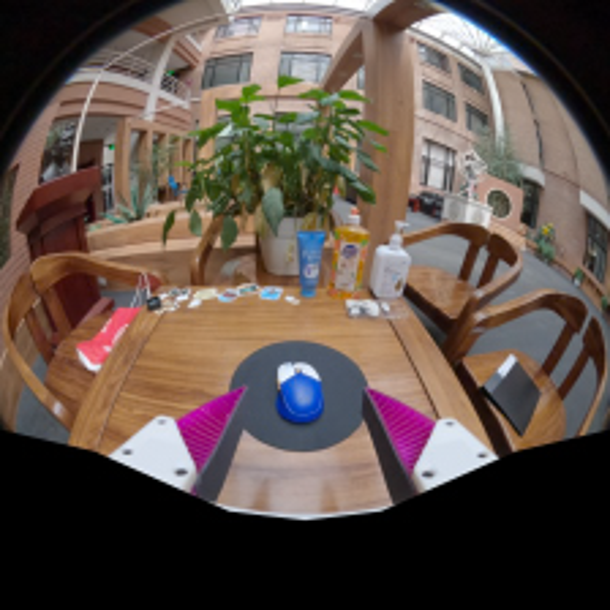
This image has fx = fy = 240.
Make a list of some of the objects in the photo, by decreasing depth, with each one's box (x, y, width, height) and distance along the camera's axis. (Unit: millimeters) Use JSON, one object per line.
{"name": "wooden chair", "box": [403, 223, 120, 117], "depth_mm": 968}
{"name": "small colourful sticker", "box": [259, 286, 24, 14], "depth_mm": 591}
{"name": "small colourful sticker", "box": [218, 289, 22, 13], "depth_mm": 569}
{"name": "white pump bottle", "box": [370, 221, 41, 76], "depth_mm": 545}
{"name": "orange dish soap bottle", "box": [330, 207, 40, 93], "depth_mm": 520}
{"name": "blue squeeze tube", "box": [297, 231, 30, 66], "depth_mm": 517}
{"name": "round black mouse pad", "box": [231, 340, 137, 112], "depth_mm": 360}

